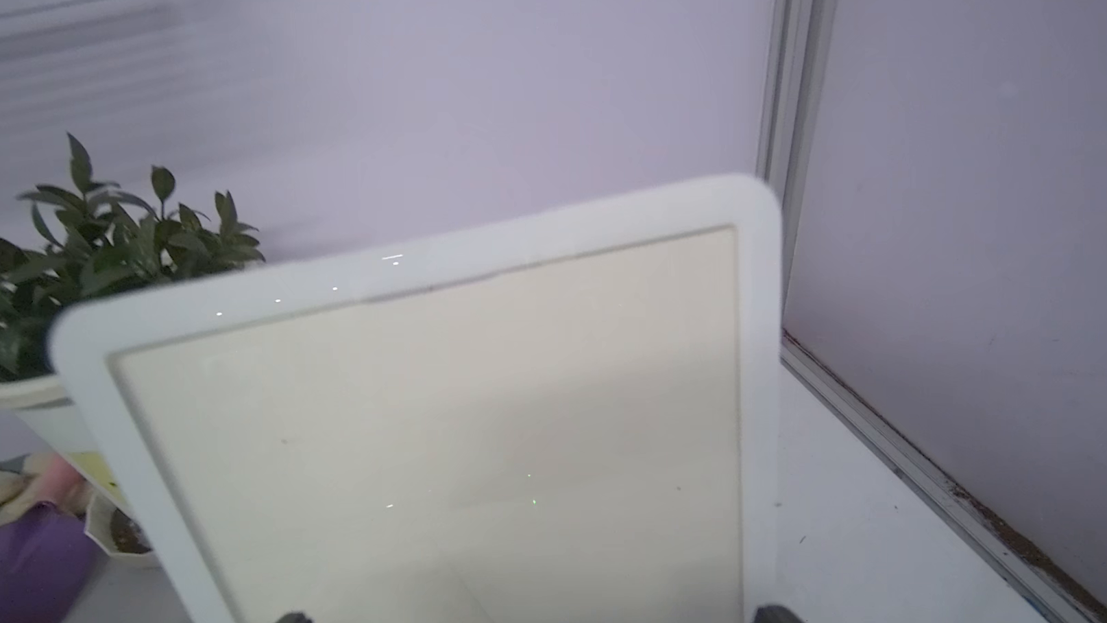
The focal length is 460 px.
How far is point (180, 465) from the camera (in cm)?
11.5
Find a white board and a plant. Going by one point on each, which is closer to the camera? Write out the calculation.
White board: pixel (448, 433), depth ≈ 12.2 cm
Plant: pixel (92, 255), depth ≈ 24.5 cm
Compare the depths: 12.2 < 24.5
Closer to the camera: white board
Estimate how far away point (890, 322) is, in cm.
34.8
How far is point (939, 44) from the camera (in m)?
0.28
